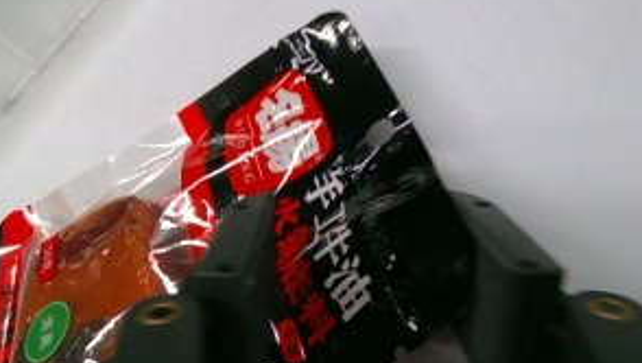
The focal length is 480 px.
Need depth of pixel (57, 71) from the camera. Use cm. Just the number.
27.4
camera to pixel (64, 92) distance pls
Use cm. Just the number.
25.7
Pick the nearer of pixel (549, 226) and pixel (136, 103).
pixel (549, 226)
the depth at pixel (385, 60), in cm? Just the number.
17.4
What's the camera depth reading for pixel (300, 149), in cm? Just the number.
11.5
